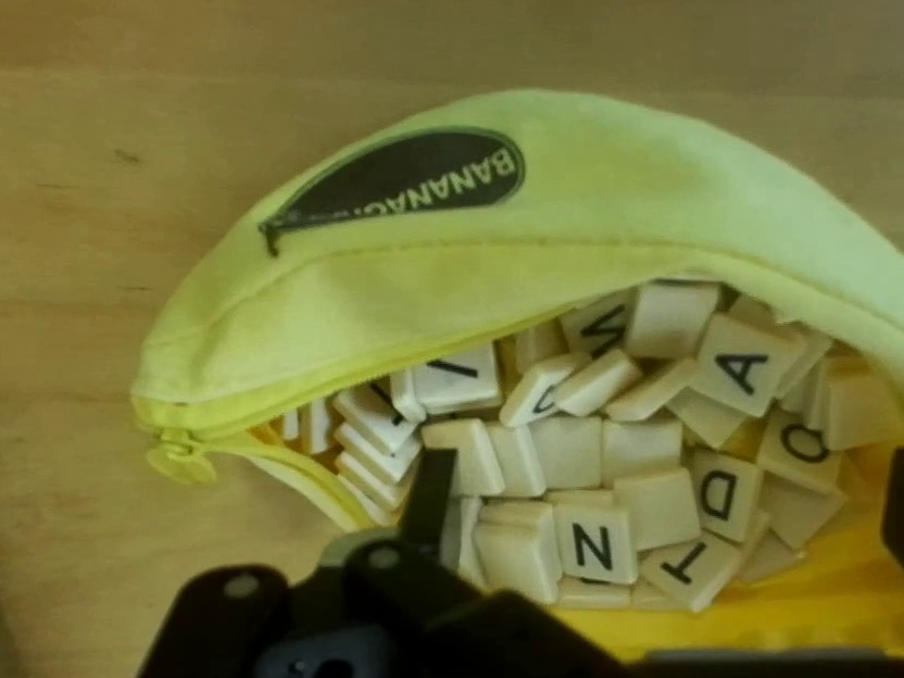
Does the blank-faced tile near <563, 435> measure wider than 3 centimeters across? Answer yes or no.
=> No
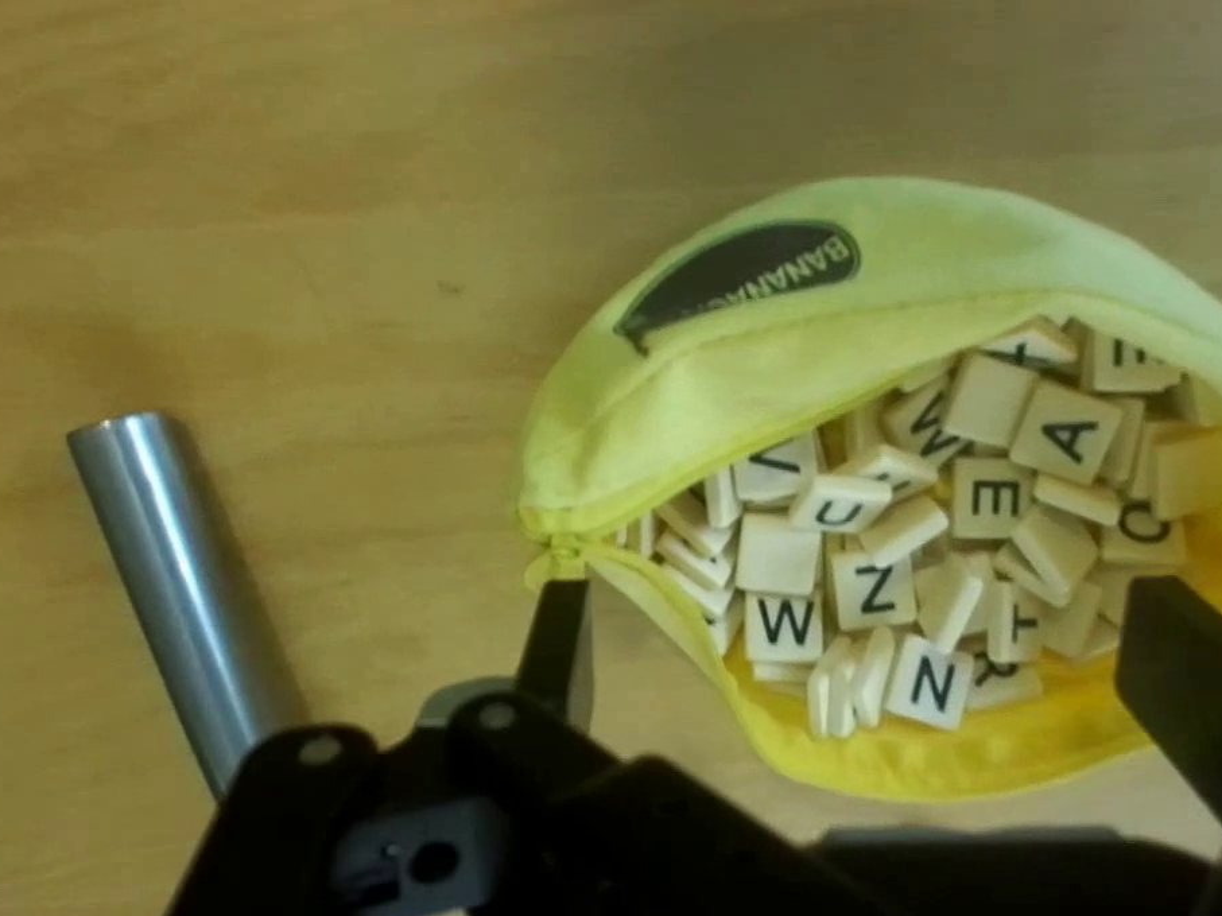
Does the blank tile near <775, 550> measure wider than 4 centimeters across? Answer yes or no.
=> No
